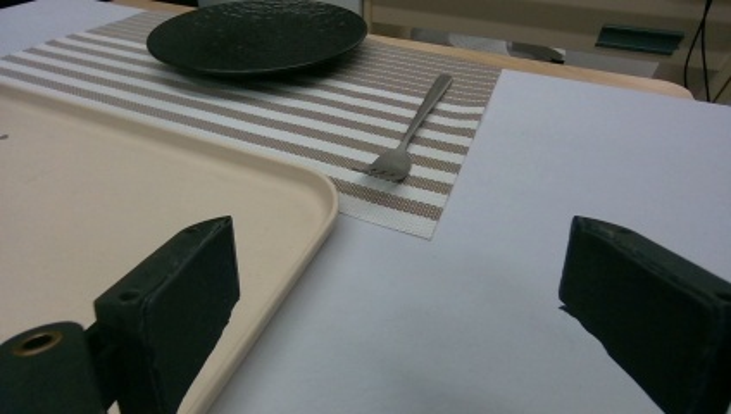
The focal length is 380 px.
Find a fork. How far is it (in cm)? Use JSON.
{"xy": [388, 168], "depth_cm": 23.6}
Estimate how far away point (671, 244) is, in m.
0.20
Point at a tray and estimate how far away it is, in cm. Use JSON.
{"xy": [112, 180], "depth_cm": 22.3}
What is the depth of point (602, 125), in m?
0.28
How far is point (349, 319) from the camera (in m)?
0.16
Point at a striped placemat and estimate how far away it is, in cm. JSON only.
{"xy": [323, 116], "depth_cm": 28.5}
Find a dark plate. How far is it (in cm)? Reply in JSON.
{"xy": [250, 37], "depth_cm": 38.7}
